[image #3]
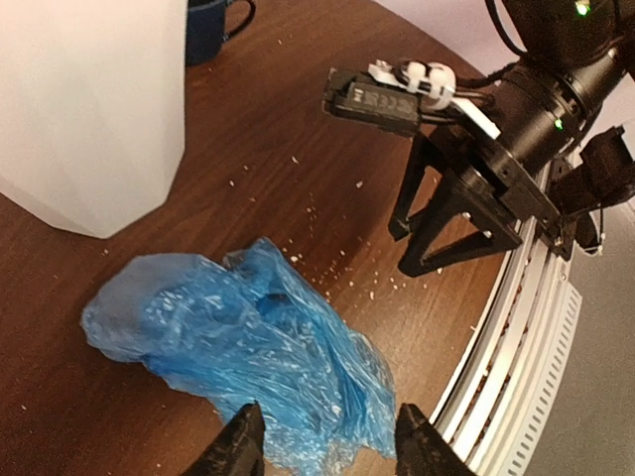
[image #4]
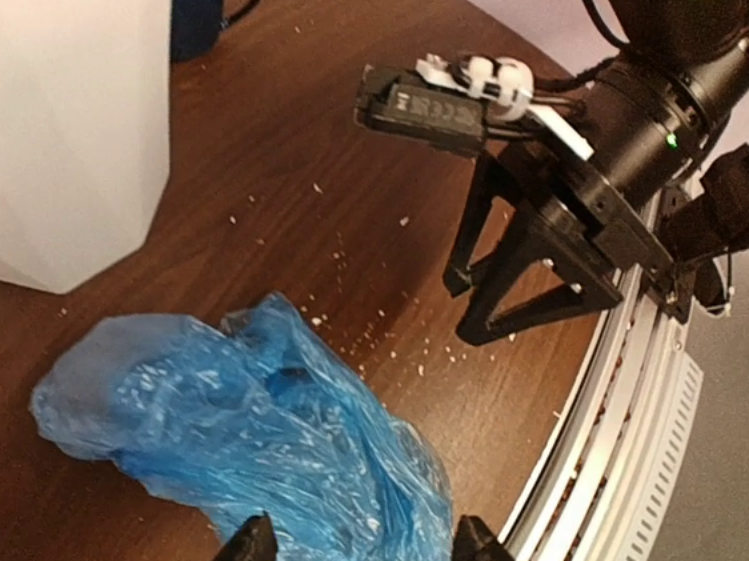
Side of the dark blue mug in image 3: left.
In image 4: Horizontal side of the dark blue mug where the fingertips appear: right
